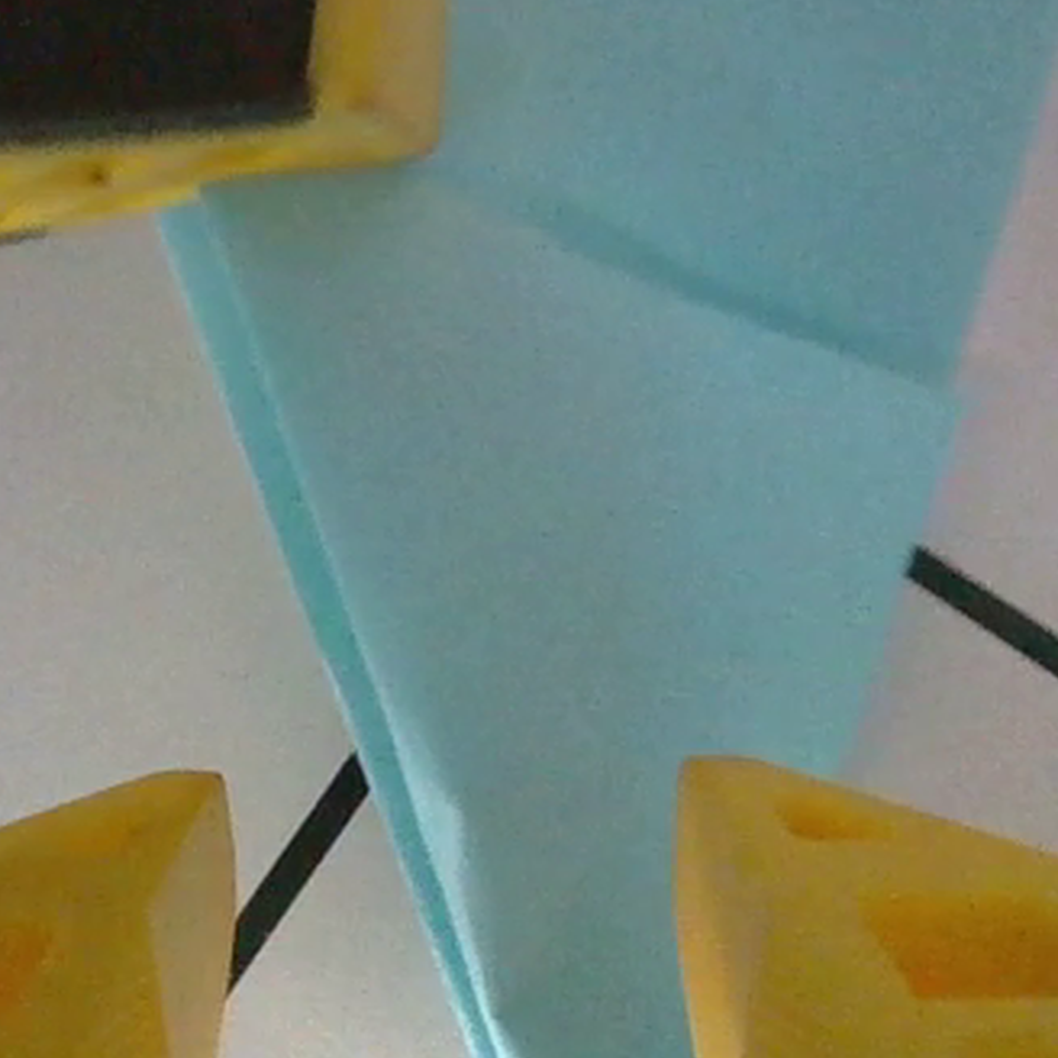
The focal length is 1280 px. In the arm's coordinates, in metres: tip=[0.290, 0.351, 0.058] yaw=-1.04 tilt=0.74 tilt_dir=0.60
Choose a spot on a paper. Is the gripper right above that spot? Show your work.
Paper: at (588, 395)
Spot straight below the gripper: (472, 797)
Error right in the image: about 0.015 m
Error up in the image: about 0.043 m
Image right, in the arm's axes = (cos(yaw), sin(yaw)) = (cos(-1.04), sin(-1.04)) = (0.506, -0.862)
Image up, in the arm's axes = (-sin(yaw), cos(yaw)) = (0.862, 0.506)
Move = error right * image right + error up * image up = 0.015 * (0.506, -0.862) + 0.043 * (0.862, 0.506) = (0.045, 0.009) m
New position = tip + move = (0.290, 0.351) + (0.045, 0.009) = (0.335, 0.360) m
Distance to move = sqrt(0.045^2 + 0.009^2) = 0.046 m
Lined up (within 0.02 m)? 0.046 >= 0.02, so no
